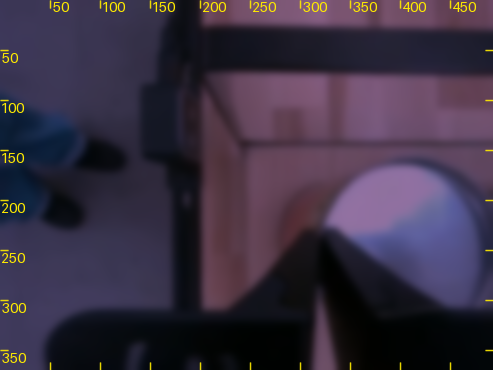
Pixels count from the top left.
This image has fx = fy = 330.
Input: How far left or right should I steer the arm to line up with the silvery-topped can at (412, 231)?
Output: Right: 4 cm
